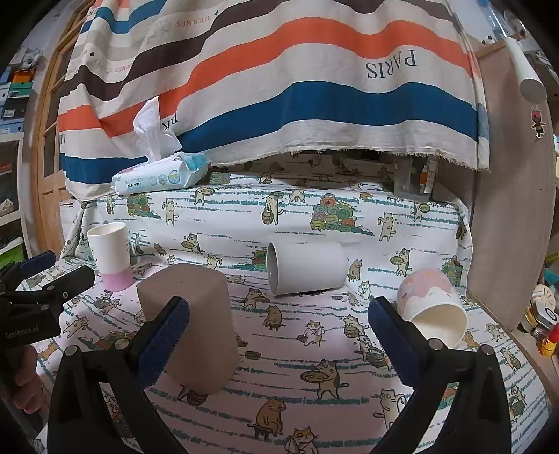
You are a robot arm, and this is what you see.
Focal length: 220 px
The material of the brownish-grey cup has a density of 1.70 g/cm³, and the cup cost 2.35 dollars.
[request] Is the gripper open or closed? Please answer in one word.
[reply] Open
[request] Is the brown cup at x=196, y=325 at less than 0.099 metres from the camera?
[reply] No.
[request] How far away from the viewer does the spot at x=228, y=65 sit, in metres?
[reply] 0.308 metres.
[request] Give me the range from the camera to the spot at x=106, y=239. (in metres)
[reply] 0.252 metres.
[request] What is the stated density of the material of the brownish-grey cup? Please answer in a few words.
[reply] 1.70 g/cm³
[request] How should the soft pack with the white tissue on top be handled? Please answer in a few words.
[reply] Grip gently, without squeezing hard.
[request] camera to the grey cup at x=306, y=268 distance pls
(in metres)
[reply] 0.291 metres.
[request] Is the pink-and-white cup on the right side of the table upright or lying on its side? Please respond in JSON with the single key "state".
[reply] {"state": "lying on its side"}
